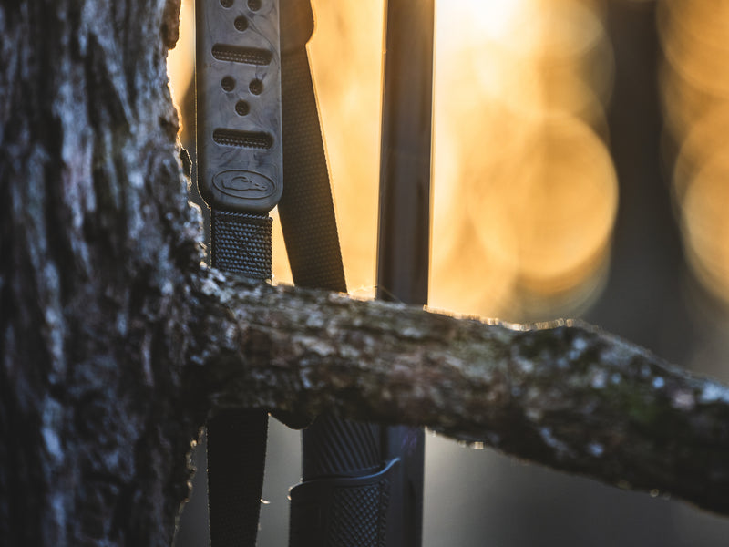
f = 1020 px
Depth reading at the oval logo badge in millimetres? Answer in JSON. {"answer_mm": 434}
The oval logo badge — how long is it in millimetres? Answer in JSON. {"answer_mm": 27}
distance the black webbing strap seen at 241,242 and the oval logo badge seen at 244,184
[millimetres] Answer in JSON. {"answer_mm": 25}
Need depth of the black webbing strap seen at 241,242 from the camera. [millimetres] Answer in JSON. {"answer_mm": 435}
